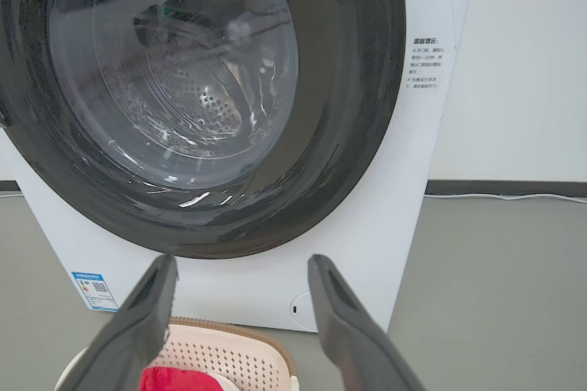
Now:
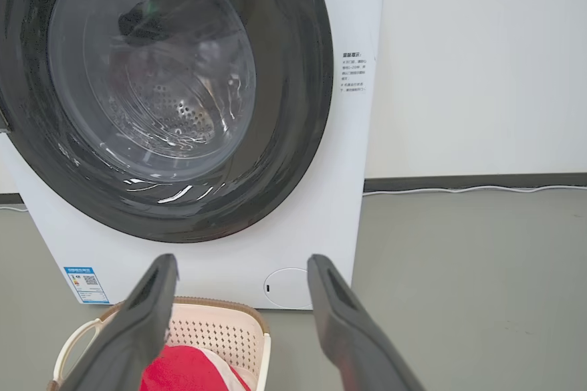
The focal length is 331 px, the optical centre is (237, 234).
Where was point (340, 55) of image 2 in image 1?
[411, 41]
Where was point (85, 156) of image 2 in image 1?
[93, 154]
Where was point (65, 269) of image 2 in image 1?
[73, 273]
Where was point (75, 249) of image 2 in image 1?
[83, 255]
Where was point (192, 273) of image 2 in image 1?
[211, 292]
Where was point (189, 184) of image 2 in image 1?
[207, 191]
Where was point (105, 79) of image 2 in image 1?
[116, 66]
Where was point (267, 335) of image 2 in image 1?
[294, 378]
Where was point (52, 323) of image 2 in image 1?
[59, 328]
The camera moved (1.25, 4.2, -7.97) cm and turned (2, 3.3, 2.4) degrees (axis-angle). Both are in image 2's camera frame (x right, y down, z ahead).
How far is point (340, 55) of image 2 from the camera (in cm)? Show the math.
Match in image 1: (411, 41)
Lens distortion: small
Without the rotation = (411, 41) rotated by (-2, -3.3, -2.4) degrees = (377, 55)
Shift in x = 377 - 340 = 37 px
Pixels from centre = 377 - 237 = 140 px
Depth = (focal length * move right - pixels from centre * move ahead) / shift = (331 * 1.25 - 140 * (-7.97)) / 37 = (413.75 - (-1115.8)) / 37 = 1529.55 / 37 = 41.3 cm
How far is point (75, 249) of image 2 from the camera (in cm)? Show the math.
Match in image 1: (83, 255)
Lens distortion: small
Without the rotation = (83, 255) rotated by (-2, -3.3, -2.4) degrees = (60, 274)
Shift in y = 274 - 249 = 25 px
Pixels from centre = 274 - 234 = 40 px
Depth = (focal length * move down - pixels from centre * move ahead) / shift = (331 * 4.2 - 40 * (-7.97)) / 25 = (1390.2 - (-318.8)) / 25 = 1709 / 25 = 68.4 cm
